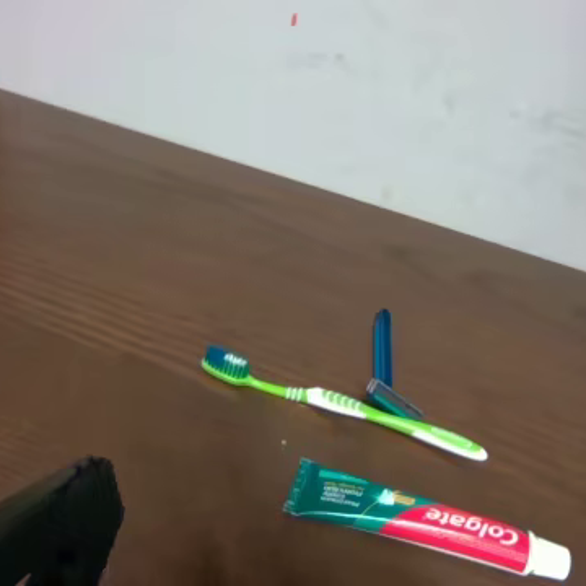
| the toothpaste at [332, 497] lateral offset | left 0.5 in |
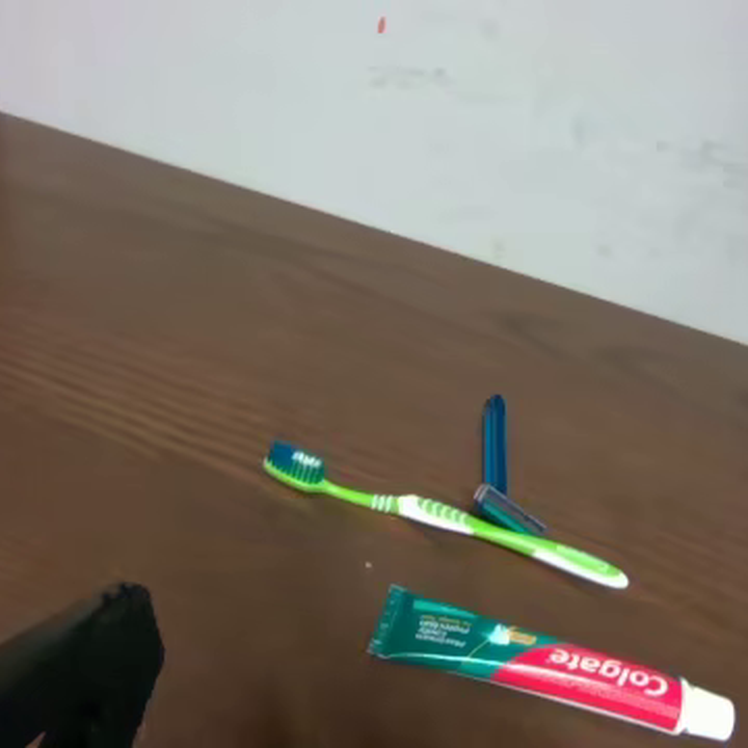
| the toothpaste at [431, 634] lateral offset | left 0.5 in |
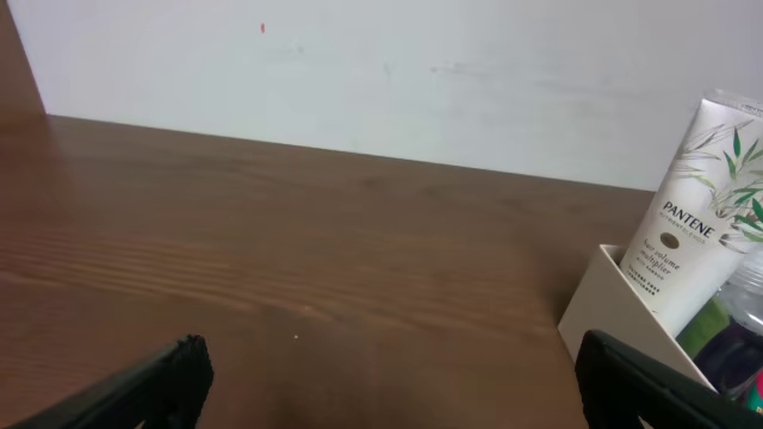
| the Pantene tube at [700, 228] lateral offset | right 7.2 in |
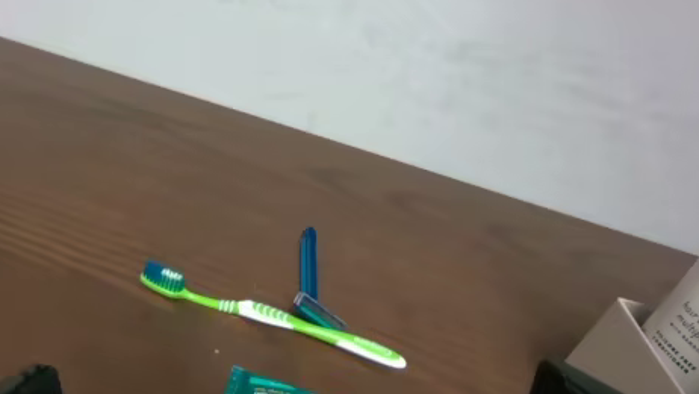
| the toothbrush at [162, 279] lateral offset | left 3.2 in |
